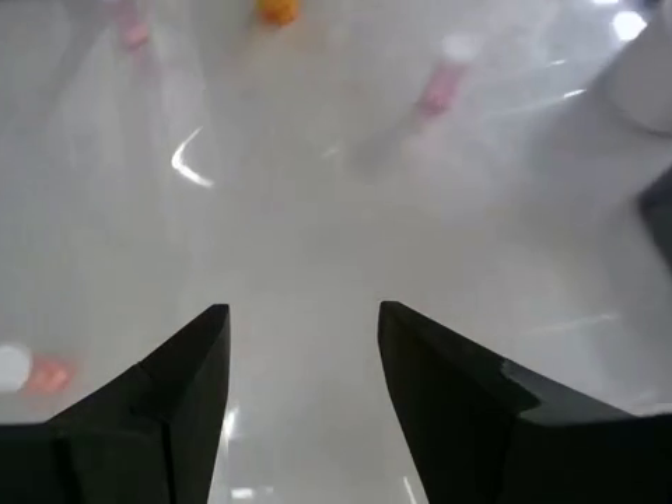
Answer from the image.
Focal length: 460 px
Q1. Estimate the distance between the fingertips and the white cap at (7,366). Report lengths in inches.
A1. 11.8 inches.

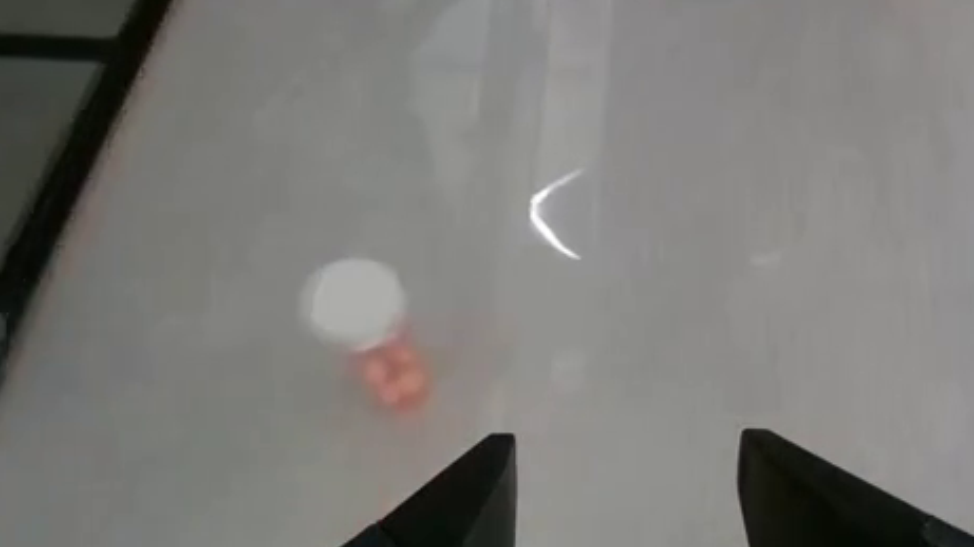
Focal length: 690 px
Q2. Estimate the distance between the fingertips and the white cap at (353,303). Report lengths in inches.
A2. 4.5 inches.

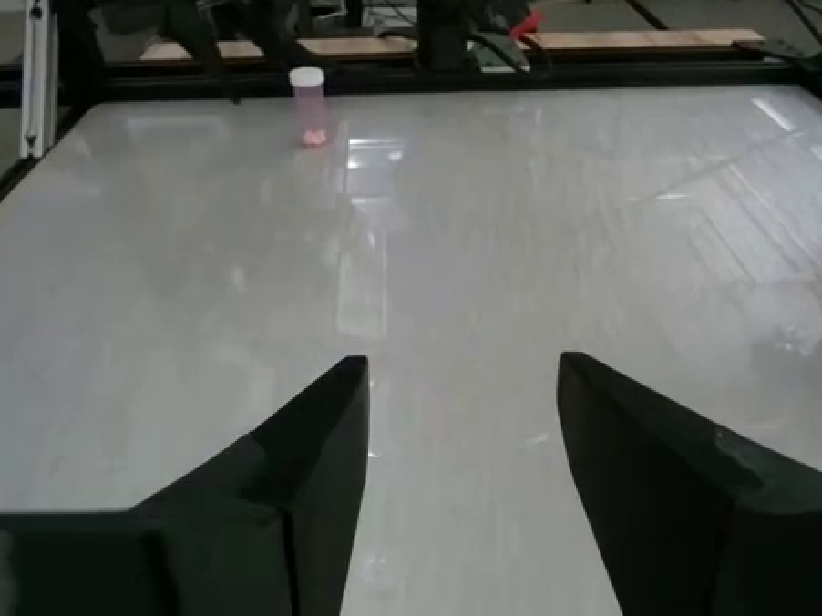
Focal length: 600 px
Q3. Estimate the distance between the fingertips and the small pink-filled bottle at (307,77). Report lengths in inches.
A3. 17.1 inches.

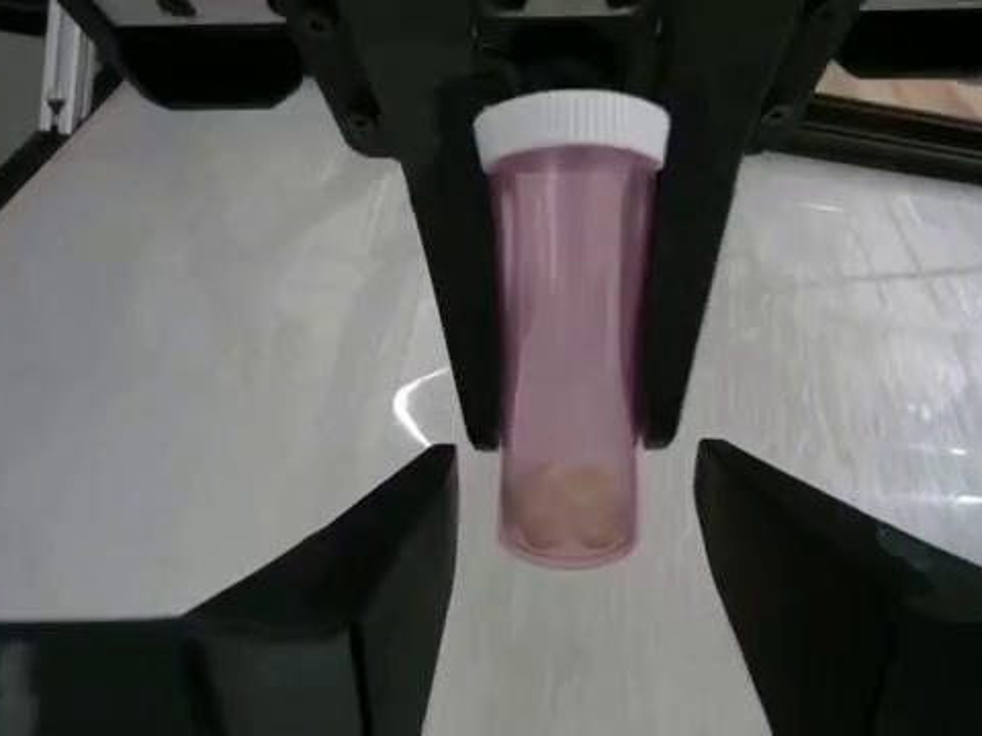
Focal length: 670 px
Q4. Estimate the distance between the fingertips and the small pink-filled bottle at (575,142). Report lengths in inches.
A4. 2.1 inches.

